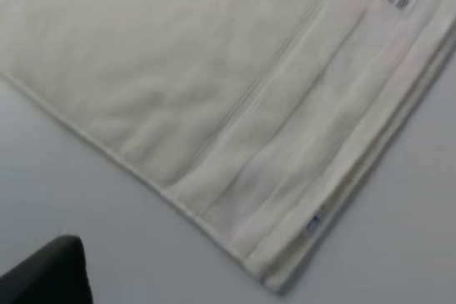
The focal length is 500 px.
1. How far in the gripper's pointing direction does the towel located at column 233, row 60 lie beyond the fingertips? Use cm. Number only.
31.8
2. In order to align with the towel, should the arm translate left or right?
left
